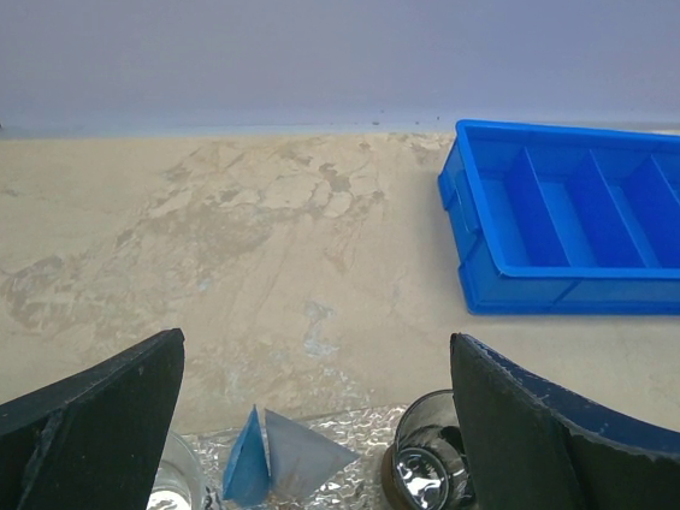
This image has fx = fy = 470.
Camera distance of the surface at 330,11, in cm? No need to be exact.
51 centimeters
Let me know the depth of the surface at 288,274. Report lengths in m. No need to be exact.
0.47 meters
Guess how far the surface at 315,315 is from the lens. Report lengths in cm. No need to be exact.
45 centimeters
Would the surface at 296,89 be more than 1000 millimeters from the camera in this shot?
no
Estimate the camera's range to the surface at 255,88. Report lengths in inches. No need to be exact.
22 inches
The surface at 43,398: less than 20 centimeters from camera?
yes
